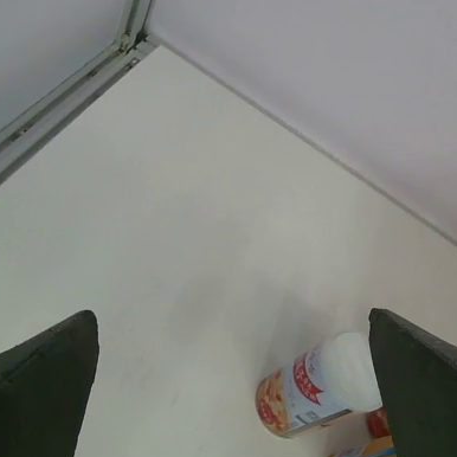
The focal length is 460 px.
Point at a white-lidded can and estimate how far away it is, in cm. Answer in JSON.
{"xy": [328, 383], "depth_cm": 35.1}
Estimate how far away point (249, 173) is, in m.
0.595
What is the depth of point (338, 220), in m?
0.622
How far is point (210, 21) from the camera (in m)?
0.647
